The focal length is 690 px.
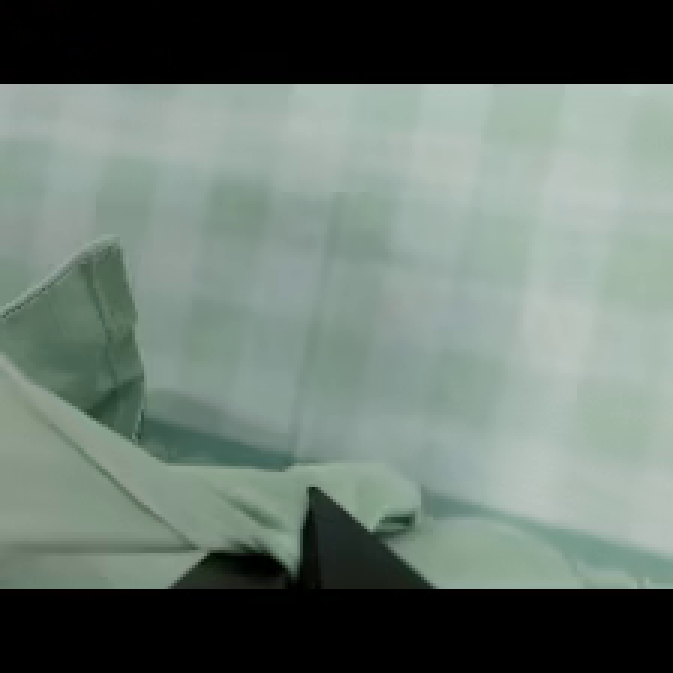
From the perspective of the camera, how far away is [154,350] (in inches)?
17.83

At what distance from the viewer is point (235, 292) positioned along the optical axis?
0.442 meters

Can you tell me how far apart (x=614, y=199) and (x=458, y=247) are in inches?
3.49

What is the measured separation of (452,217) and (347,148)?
79 millimetres

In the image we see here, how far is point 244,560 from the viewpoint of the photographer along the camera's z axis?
5.60 inches

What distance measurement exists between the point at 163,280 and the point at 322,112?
147 millimetres

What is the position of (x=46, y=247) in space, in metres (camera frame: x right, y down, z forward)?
(-0.168, -0.086, 0.472)

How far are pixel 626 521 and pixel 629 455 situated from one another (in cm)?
3.7

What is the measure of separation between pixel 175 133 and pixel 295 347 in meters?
0.163

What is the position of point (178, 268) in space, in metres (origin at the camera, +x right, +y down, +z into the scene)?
(-0.074, -0.069, 0.451)

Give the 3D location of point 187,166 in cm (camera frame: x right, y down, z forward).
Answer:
(-6.8, -13.6, 45.1)

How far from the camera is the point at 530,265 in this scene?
400mm

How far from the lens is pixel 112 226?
0.462 m

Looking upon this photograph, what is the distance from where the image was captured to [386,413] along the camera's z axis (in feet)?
1.370

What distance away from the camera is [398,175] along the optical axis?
42.0cm

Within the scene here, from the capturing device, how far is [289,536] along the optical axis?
165 millimetres

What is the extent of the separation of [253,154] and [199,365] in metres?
0.139

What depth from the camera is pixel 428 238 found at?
1.359 ft
